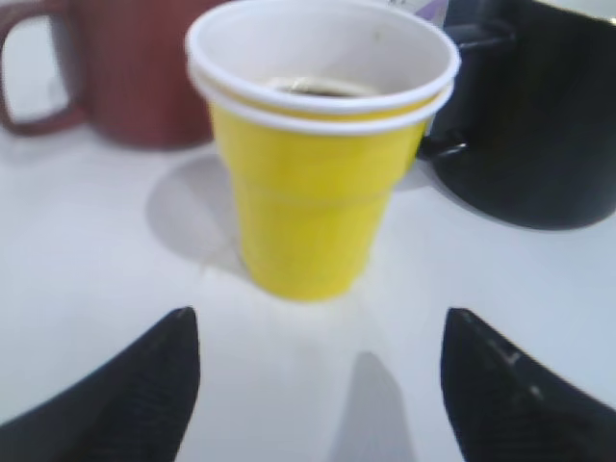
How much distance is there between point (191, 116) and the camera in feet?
0.664

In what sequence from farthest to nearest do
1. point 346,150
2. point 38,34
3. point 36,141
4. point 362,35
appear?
1. point 38,34
2. point 36,141
3. point 362,35
4. point 346,150

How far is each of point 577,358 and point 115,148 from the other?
201 millimetres

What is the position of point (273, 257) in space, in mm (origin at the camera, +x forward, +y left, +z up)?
(144, 10, -13)

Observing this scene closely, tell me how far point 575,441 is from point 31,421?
0.077m

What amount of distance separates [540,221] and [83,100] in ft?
0.642

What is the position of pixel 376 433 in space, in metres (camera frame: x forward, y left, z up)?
(0.128, -0.018, -0.059)

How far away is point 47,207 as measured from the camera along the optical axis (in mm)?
188

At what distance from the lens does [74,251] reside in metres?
0.171

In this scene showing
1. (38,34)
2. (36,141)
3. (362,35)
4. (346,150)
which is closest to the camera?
(346,150)

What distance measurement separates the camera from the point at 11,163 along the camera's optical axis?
208mm

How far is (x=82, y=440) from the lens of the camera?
6.5 centimetres

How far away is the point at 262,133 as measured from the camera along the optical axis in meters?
0.109

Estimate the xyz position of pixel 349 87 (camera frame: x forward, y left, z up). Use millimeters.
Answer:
(158, -14, 43)

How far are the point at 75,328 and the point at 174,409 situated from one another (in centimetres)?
6.8

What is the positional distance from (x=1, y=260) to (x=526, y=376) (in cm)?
16.7

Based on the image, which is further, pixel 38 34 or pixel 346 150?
pixel 38 34

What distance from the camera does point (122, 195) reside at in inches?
7.69

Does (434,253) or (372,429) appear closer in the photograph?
(372,429)

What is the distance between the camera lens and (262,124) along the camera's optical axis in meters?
0.107

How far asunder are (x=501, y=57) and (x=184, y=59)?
0.118 metres

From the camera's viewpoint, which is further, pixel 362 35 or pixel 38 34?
pixel 38 34

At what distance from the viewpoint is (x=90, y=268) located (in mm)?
166
